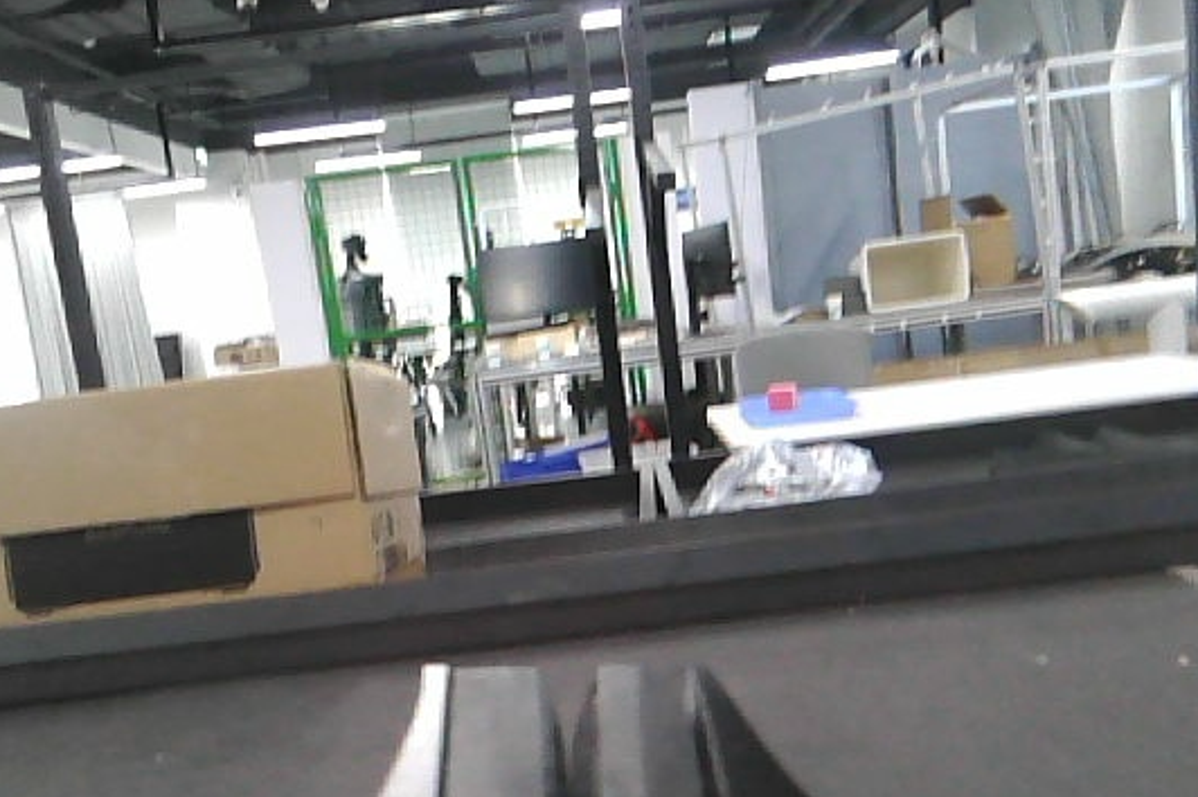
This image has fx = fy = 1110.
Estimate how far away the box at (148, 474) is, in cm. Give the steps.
True span ≈ 22.0 cm
Endpoints: (138, 389), (164, 606)
Apparent span = sqrt((164 - 138)^2 + (606 - 389)^2) = 219 px
Depth = focal length * true span / apparent span = 1110 * 22.0 / 219 = 111.5 cm
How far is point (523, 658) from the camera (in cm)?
102.9
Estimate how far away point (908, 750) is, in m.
0.75
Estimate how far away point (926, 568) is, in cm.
103.9
